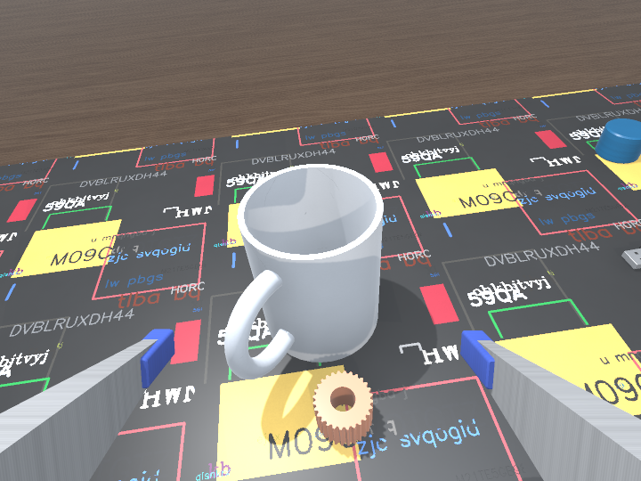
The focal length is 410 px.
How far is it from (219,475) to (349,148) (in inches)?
10.91

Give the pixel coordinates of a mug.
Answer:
(313, 286)

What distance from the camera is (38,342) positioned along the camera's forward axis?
0.25 meters

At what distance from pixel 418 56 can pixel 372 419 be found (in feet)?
7.55

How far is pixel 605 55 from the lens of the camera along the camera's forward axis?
2.03m

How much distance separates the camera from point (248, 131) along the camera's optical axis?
175.9 cm

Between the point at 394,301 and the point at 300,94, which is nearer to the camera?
the point at 394,301

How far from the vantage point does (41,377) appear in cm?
23.3

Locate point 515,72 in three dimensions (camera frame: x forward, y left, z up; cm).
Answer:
(197.2, -93.6, 80.4)

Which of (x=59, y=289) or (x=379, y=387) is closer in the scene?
(x=379, y=387)

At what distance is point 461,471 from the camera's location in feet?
0.61

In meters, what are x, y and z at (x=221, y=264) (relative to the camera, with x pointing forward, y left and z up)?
(0.285, 0.069, -0.016)

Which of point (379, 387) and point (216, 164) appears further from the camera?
point (216, 164)

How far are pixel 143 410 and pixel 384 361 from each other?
0.426 ft

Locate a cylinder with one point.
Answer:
(620,141)

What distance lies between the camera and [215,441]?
7.95 inches

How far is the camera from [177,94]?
6.765 feet

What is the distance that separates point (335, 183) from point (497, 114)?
0.858 ft

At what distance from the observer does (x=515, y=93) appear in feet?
5.99

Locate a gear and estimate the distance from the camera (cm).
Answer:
(339, 395), 20.3 cm
